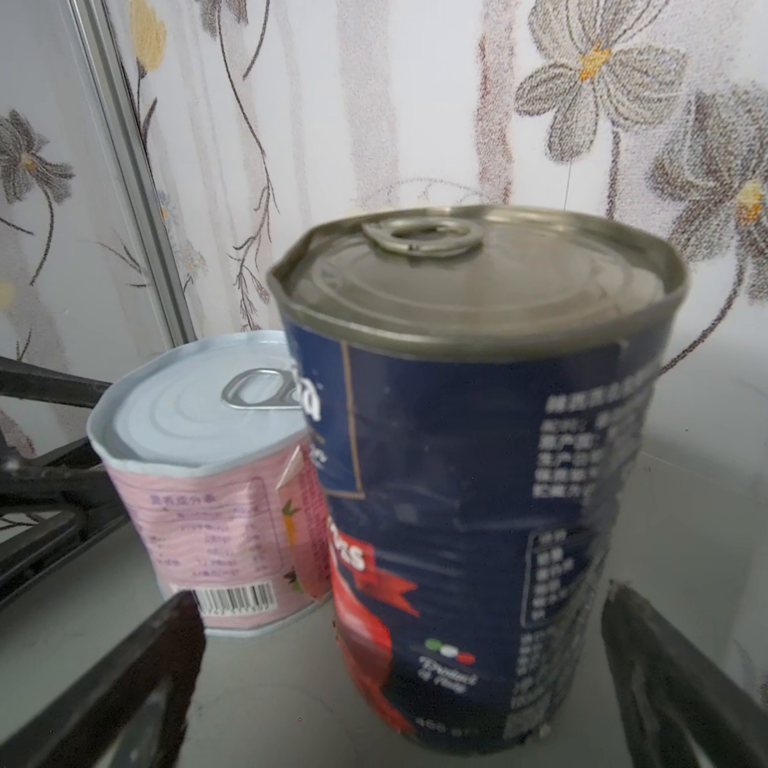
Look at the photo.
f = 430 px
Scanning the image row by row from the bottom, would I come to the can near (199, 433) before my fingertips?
no
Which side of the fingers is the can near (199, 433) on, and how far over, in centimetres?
left 5.6 cm
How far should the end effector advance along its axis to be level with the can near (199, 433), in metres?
~0.040 m
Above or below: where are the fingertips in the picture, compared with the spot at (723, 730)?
above
